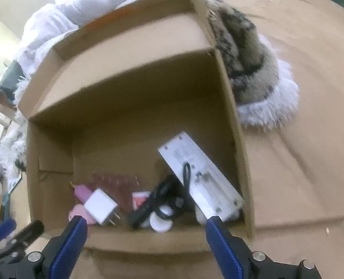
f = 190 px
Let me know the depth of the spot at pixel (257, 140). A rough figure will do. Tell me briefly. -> Looks like 26cm.
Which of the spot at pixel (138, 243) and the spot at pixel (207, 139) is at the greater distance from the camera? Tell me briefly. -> That's the spot at pixel (207, 139).
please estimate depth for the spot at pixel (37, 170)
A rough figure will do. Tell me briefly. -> 23cm.
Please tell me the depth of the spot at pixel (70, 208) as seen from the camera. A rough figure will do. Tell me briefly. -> The camera is 28cm from the spot at pixel (70, 208).
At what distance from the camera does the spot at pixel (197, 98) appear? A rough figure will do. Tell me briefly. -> Close to 27cm.
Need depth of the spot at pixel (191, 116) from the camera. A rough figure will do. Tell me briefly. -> Roughly 27cm.
